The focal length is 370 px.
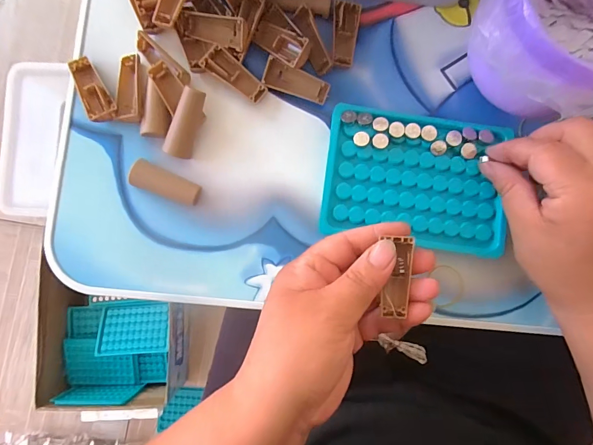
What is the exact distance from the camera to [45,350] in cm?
66.3

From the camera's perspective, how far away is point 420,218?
263 millimetres

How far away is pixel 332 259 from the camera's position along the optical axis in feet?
0.747

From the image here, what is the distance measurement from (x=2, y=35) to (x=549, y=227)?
110.3cm

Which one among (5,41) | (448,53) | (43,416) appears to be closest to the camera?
(448,53)

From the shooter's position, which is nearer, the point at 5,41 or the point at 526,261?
the point at 526,261

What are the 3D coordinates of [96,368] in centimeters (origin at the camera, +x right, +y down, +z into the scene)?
(-37.7, 27.6, 71.4)

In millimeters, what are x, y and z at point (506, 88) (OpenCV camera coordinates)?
(139, -89, 239)

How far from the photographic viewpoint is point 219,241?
0.278 m

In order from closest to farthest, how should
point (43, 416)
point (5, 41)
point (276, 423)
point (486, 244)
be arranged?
point (276, 423)
point (486, 244)
point (43, 416)
point (5, 41)

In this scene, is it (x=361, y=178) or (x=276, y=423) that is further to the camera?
(x=361, y=178)

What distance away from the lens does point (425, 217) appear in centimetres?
26.3

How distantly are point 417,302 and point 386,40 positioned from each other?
20.6cm

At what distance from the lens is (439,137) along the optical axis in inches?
10.37

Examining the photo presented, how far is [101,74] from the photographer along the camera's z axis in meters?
0.284

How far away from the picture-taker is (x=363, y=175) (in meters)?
0.266

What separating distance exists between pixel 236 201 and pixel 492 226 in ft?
0.622

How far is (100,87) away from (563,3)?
1.114 feet

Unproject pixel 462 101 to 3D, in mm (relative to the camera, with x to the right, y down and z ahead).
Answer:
(132, -96, 288)

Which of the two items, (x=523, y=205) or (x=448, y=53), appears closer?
(x=523, y=205)

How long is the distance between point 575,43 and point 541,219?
124 millimetres

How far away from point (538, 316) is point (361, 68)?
0.752 ft

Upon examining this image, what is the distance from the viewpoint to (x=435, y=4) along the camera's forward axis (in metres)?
0.297
